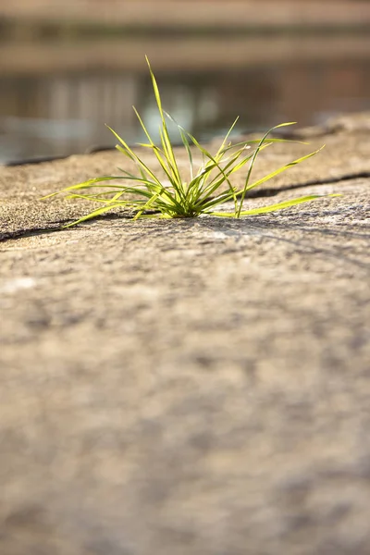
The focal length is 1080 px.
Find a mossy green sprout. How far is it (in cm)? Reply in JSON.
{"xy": [175, 186], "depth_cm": 66.8}
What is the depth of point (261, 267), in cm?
55.9
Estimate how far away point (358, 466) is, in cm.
43.9
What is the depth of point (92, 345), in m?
0.49
